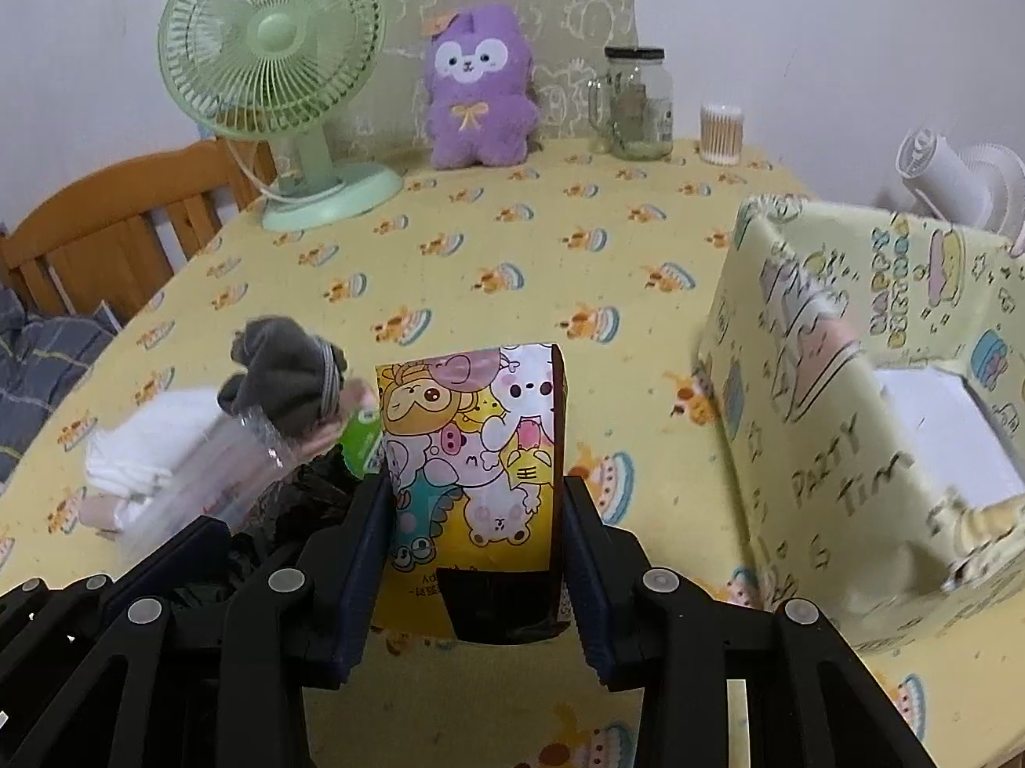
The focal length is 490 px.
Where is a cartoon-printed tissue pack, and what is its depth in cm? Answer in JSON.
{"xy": [474, 425], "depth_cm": 11.4}
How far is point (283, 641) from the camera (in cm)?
6.3
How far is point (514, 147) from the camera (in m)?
0.53
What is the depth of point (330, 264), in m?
0.39
